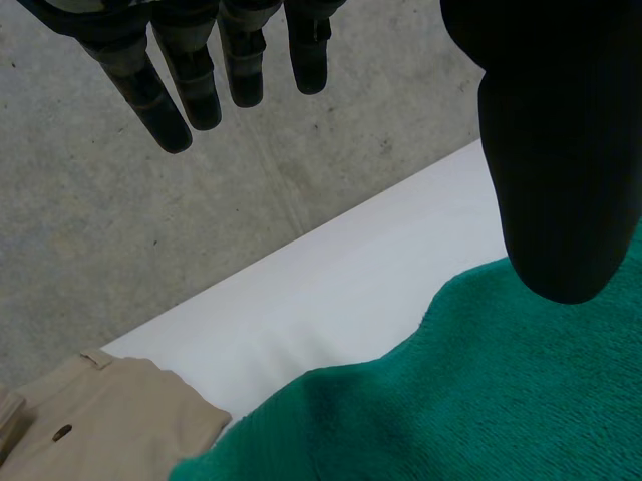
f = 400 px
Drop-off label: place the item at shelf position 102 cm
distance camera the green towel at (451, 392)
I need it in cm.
21.2 centimetres
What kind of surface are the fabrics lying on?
A smooth white surface
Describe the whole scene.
A black robot hand with several fingers reaches in from the top of the view. Below it, a fuzzy teal cloth and a piece of tan fabric lie on a white surface, with a grey concrete floor beyond.
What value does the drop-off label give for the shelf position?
The label gives a shelf position of 102 cm.
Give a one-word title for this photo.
Fabrics
